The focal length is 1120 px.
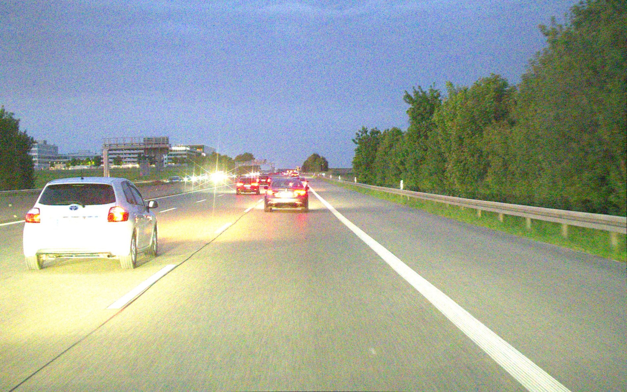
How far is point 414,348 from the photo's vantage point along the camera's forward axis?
33.3 feet

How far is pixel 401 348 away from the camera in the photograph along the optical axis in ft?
32.6

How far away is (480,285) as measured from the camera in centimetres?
1580

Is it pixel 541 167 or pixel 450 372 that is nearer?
pixel 450 372

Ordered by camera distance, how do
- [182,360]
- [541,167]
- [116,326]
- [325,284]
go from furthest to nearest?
1. [541,167]
2. [325,284]
3. [116,326]
4. [182,360]

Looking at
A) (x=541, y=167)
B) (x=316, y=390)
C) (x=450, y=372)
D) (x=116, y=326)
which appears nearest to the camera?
(x=316, y=390)

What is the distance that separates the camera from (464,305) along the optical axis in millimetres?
13309

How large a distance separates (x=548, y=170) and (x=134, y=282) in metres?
28.1

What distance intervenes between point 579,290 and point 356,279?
3409 mm

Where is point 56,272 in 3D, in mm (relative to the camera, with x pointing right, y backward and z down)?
(-4056, -17777, 1275)

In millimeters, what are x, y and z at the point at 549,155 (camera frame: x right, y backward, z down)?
(8199, -38540, -1244)

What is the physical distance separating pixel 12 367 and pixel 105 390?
127 cm

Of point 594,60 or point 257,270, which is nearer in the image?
point 257,270

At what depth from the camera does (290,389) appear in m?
8.17

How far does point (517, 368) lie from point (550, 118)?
97.6ft

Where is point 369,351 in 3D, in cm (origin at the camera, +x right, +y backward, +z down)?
(51, -989, 140)

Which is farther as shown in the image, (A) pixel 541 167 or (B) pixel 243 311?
(A) pixel 541 167

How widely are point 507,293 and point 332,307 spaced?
9.33 ft

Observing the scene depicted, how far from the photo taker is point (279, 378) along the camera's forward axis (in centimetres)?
852

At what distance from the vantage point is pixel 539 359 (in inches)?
372

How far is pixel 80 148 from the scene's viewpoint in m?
16.2

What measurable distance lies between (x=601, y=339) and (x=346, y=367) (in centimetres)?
295

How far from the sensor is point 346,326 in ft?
37.9
